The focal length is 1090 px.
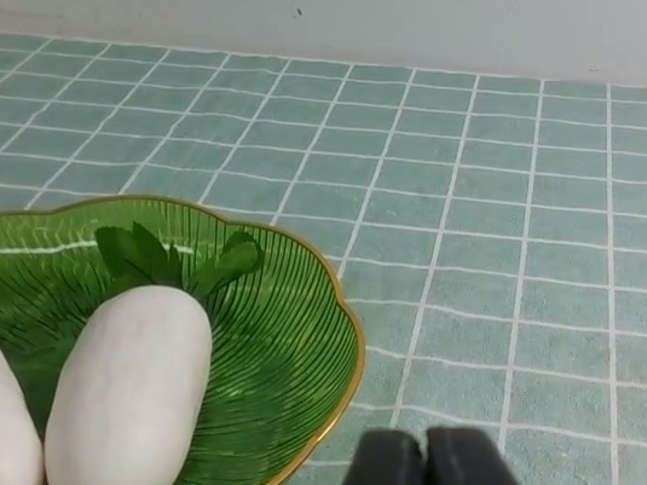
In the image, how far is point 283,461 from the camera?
1.467 ft

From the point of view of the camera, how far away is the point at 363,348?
466 millimetres

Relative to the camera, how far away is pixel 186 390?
454 millimetres

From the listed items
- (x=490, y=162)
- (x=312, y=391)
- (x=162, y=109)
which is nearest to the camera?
(x=312, y=391)

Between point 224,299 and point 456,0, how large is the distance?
352 mm

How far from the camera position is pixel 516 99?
77.4 cm

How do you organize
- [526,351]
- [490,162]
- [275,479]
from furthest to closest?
[490,162], [526,351], [275,479]

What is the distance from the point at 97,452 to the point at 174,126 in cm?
36.6

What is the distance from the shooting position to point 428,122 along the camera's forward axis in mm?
745

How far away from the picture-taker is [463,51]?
2.679ft

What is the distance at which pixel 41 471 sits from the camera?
0.424m

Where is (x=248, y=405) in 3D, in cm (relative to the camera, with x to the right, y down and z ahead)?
(-3.3, 7.3, 49.5)

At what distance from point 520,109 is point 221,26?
247 millimetres

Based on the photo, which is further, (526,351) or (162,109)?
(162,109)

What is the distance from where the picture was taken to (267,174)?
68.6 cm

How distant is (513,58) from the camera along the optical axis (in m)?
0.809

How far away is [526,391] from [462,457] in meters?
0.405

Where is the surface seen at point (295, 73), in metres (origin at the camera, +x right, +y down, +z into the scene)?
(-0.021, -0.127, 0.821)

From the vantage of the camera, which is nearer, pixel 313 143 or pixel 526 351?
pixel 526 351

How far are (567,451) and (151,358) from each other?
18.0 cm

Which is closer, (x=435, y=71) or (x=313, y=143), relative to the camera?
(x=313, y=143)

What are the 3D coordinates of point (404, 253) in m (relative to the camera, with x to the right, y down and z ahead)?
(0.045, 0.006, 0.605)

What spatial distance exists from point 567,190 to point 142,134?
282 mm
